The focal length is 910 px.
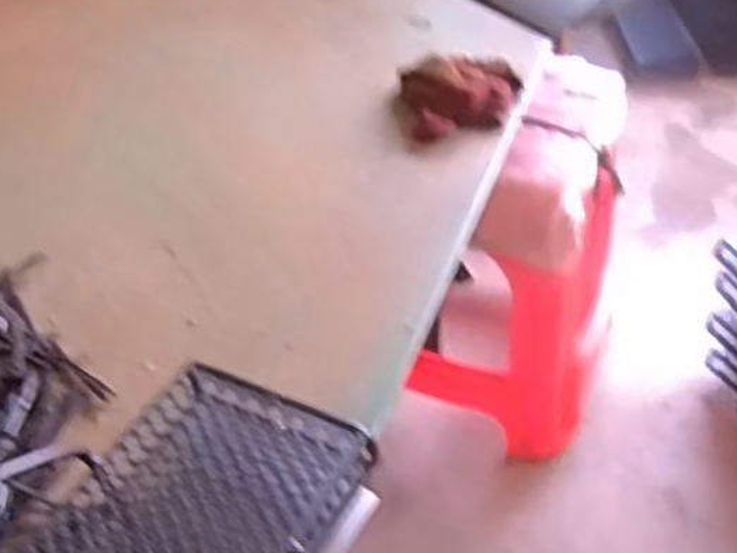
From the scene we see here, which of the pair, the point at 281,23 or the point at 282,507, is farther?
the point at 281,23

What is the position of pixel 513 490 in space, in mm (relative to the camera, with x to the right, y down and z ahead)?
(207, 307, 1284)

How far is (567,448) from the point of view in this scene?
1.312 metres

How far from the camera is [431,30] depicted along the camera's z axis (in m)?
1.096

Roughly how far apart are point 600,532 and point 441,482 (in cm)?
23.1

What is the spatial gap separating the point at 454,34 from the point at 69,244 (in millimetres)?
509

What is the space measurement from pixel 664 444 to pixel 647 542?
0.156 metres

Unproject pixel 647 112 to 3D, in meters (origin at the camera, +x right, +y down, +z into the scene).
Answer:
(0.564, -0.330, 1.813)

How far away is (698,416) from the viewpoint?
130.1cm

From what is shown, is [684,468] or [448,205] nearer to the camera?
[448,205]

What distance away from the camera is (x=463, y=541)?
1.231 metres

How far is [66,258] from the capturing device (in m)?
0.843

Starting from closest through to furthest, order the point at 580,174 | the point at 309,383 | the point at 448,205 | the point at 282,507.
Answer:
1. the point at 282,507
2. the point at 309,383
3. the point at 448,205
4. the point at 580,174

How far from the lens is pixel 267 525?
0.533 metres

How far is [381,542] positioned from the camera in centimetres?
121.0

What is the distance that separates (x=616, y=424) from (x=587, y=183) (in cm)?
41.8

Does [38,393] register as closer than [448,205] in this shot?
Yes

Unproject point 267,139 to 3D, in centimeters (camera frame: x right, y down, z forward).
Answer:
(-10.5, -14.3, 97.1)

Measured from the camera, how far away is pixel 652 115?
1810 mm

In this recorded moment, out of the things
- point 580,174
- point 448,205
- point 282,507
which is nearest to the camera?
point 282,507

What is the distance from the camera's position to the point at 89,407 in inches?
28.33

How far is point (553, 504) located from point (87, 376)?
2.491 feet

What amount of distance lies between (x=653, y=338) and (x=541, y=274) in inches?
14.40
